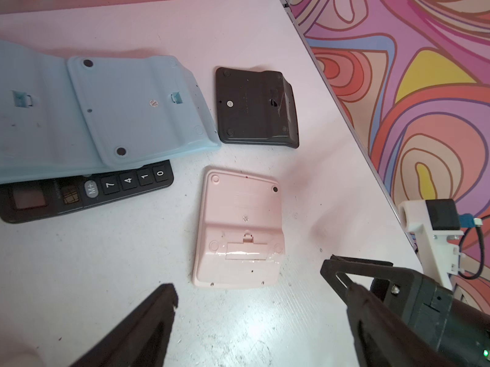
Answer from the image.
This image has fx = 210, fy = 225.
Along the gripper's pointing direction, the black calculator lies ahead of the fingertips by 9.4 cm.
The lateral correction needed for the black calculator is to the left.
